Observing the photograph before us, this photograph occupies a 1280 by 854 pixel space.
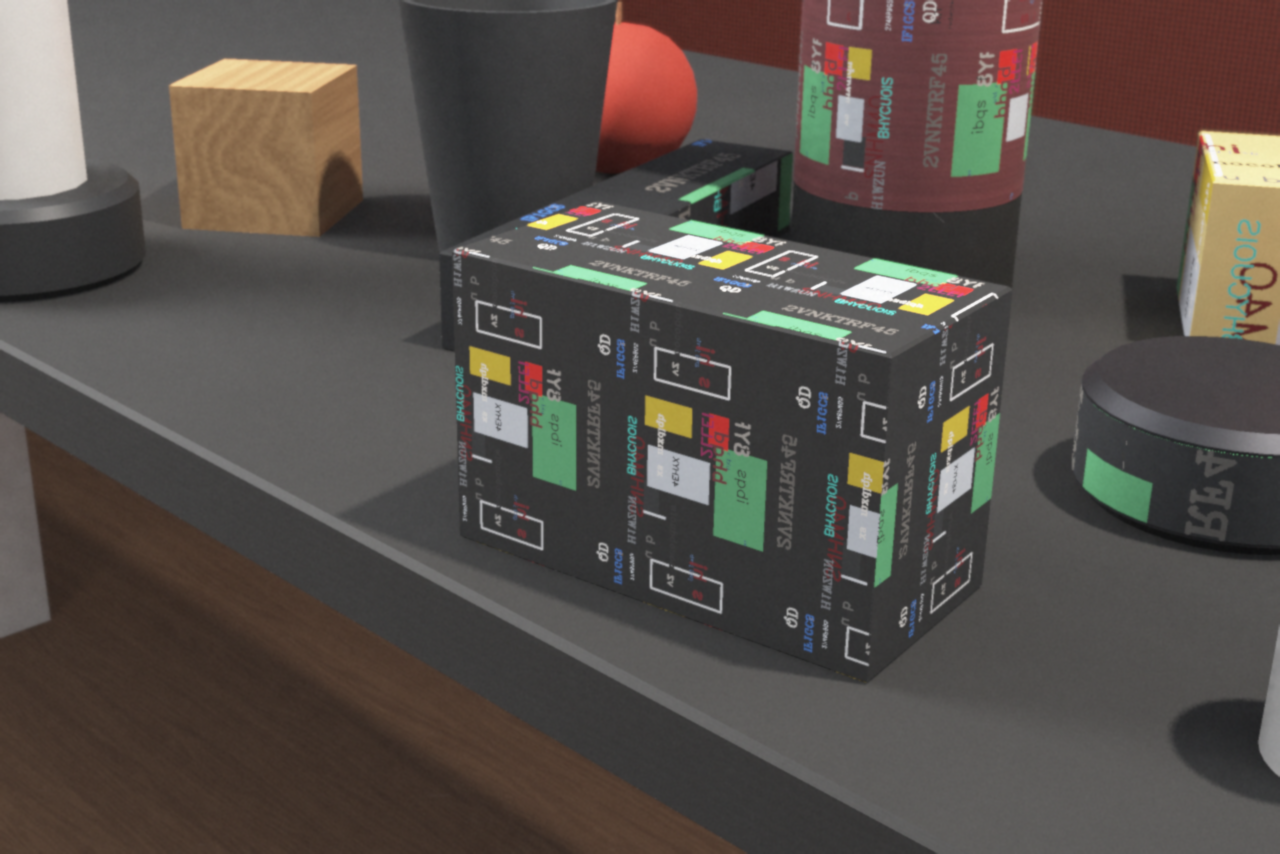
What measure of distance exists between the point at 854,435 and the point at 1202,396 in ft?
0.471

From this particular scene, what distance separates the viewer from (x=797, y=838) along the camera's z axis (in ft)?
1.192

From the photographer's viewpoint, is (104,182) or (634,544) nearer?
(634,544)

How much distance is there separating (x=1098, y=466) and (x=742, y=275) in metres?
0.130

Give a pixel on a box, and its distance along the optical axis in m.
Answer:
(731, 425), 0.390 m

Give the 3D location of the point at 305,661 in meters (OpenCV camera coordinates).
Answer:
(-0.420, 0.294, 2.129)

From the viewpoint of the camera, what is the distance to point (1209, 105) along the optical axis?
316.1cm

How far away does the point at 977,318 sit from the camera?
391 mm

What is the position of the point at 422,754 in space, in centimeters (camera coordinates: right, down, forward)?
(-24.9, 37.5, 194.2)

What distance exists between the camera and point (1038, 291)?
0.664 metres

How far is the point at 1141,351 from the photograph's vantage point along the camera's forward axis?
0.498m

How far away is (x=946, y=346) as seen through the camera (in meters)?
0.380

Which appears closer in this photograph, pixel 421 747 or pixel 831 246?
pixel 831 246

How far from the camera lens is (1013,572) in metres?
0.443

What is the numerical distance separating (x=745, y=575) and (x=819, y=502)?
0.031 metres

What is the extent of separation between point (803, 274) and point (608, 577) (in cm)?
9.0

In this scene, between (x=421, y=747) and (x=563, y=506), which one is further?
(x=421, y=747)

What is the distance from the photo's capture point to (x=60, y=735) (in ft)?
6.451
